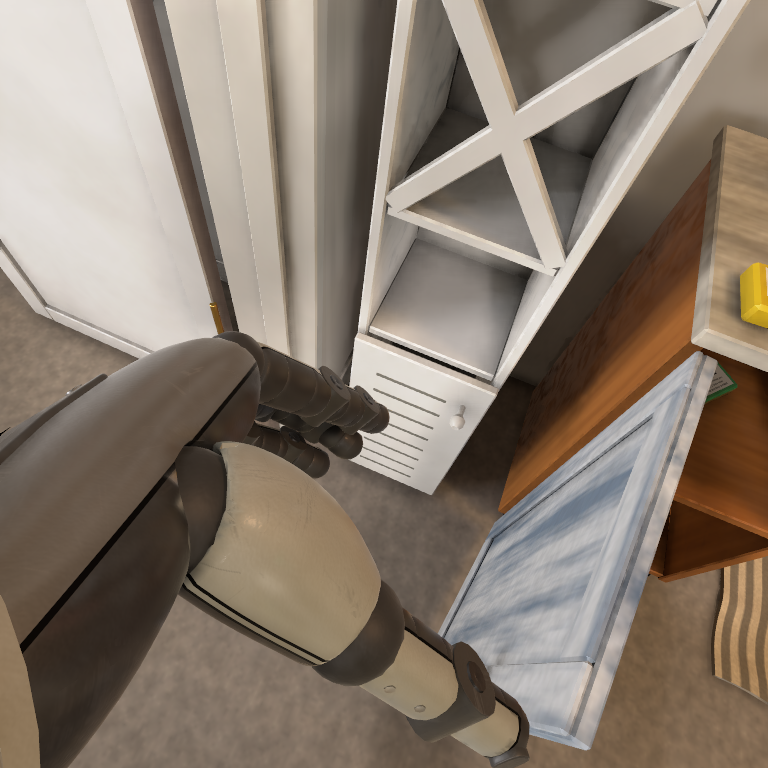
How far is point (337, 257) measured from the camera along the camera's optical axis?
0.63 metres

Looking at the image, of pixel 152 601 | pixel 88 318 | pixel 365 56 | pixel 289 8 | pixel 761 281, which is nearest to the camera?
pixel 152 601

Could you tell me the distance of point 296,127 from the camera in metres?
0.42

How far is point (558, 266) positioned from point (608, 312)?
1.078 feet

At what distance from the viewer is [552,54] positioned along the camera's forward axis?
449mm

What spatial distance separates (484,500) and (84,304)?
79.7 cm

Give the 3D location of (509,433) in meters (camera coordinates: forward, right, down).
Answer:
(1.026, 0.249, 0.098)

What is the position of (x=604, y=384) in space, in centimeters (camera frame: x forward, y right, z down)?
(60.3, 25.6, 0.1)

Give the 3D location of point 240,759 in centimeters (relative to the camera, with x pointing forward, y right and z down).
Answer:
(72.8, -20.2, 52.7)

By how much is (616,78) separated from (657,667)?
899mm

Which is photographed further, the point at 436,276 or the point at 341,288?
the point at 341,288

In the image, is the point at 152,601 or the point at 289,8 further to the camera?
the point at 289,8

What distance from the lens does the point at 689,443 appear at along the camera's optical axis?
36.6 centimetres

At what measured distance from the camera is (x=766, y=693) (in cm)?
83.7

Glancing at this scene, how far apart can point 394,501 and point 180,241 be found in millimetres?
559

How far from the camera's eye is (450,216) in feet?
1.46

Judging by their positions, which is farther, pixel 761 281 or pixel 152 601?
pixel 761 281

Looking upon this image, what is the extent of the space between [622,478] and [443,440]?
1.054 feet

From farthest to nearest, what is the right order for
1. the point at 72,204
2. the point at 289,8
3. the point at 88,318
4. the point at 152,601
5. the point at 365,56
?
the point at 88,318 > the point at 72,204 > the point at 365,56 > the point at 289,8 > the point at 152,601

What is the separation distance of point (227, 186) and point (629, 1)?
1.233 feet

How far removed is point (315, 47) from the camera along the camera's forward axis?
1.200 ft

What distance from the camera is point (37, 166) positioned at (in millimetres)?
630

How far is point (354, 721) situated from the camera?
0.77 meters
